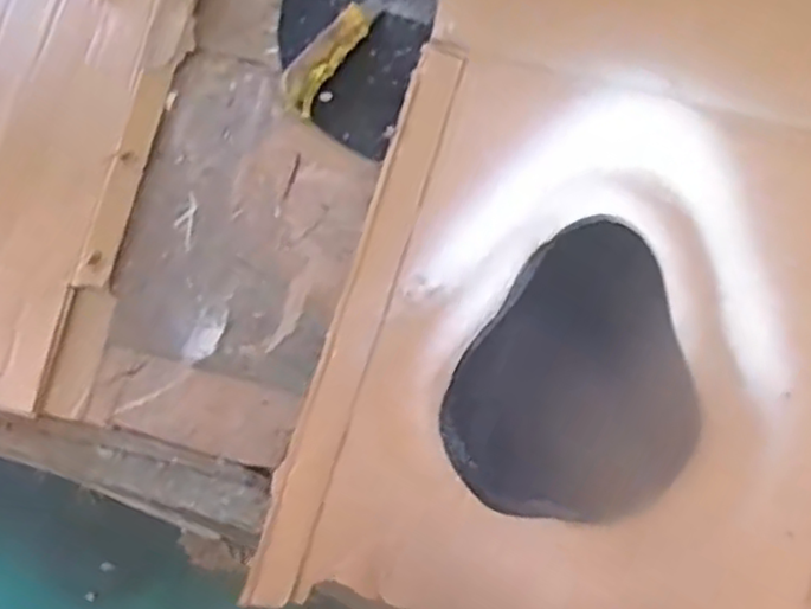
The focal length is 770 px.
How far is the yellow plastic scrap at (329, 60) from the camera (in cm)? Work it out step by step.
Edge pixels: (359, 3), (287, 107)
Real size ≈ 12.3 cm
Apparent size = √((359 - 287)² + (107 - 3)²) = 126 px
Distance from the camera = focal length · real size / apparent size = 770 · 12.3 / 126 = 75.2 cm
